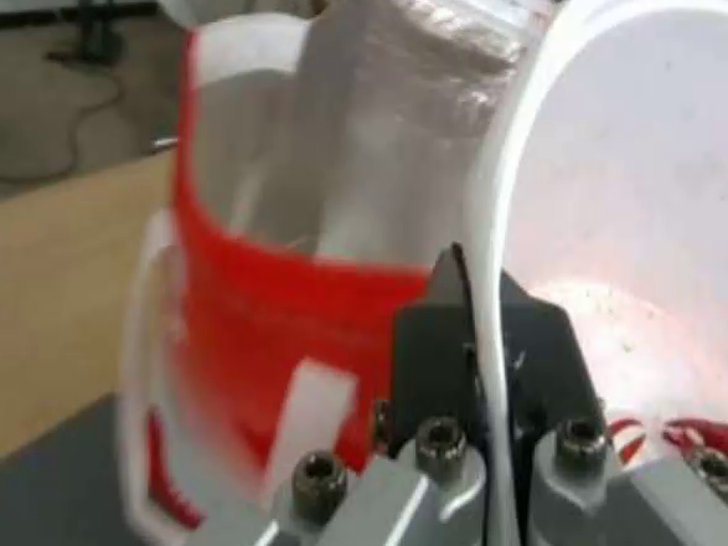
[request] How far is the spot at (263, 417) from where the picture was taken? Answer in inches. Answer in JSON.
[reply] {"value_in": 10.6}
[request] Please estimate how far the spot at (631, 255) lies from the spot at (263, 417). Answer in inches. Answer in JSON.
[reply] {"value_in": 6.4}
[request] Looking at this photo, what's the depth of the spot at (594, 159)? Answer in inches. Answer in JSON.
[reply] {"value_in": 7.7}
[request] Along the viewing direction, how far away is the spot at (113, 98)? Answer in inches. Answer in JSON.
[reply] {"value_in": 102.2}
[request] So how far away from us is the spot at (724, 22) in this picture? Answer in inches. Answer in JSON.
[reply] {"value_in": 7.0}
